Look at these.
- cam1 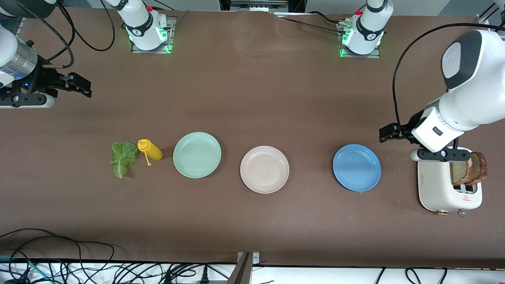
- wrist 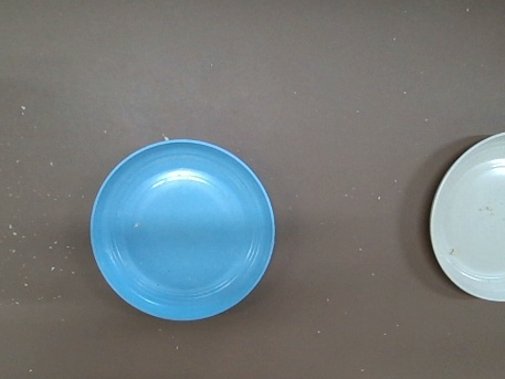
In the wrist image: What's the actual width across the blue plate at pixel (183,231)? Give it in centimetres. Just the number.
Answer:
19.7
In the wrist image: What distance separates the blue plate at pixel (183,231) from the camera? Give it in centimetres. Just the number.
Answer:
47.9
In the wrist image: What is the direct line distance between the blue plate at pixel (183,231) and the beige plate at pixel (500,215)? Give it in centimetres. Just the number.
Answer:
37.2
